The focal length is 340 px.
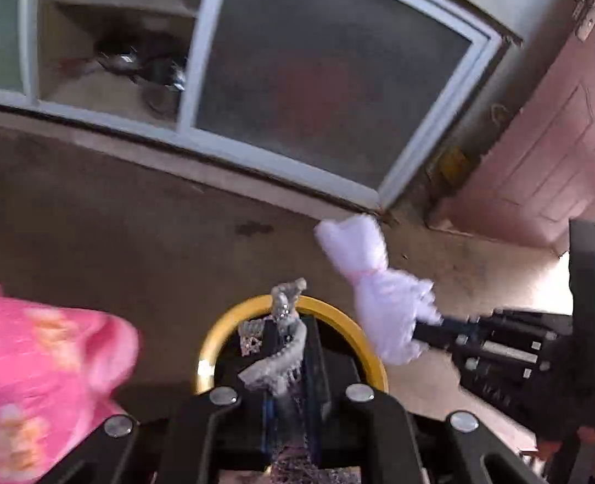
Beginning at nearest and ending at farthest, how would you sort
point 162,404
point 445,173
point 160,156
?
1. point 162,404
2. point 160,156
3. point 445,173

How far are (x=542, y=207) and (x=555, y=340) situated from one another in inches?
54.66

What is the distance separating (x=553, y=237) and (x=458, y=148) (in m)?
0.780

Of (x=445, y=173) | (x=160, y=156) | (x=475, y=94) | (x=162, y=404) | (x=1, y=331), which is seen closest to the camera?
(x=1, y=331)

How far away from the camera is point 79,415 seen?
165mm

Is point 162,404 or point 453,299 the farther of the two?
point 453,299

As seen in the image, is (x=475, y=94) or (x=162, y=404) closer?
(x=162, y=404)

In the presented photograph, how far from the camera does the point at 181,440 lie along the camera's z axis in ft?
0.196

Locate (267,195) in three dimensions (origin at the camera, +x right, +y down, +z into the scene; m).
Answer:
(-0.087, -0.137, 0.984)

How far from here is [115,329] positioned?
0.294 m

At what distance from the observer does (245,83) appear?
0.727 meters

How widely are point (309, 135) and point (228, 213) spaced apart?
312 millimetres

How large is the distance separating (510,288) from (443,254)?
375 mm

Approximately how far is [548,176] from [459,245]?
48.0 centimetres

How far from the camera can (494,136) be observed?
925 millimetres

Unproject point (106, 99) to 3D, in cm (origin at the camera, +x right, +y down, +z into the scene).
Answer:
(-58.8, -44.7, 85.8)

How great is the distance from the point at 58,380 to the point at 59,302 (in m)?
0.587

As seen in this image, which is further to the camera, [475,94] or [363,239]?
[475,94]

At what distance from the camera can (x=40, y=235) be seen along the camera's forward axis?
2.201 ft

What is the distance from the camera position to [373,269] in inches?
9.89

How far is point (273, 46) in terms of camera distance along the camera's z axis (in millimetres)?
655

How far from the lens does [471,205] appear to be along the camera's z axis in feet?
3.744

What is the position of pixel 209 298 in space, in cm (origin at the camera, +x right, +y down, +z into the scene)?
(-20.1, 12.9, 75.3)
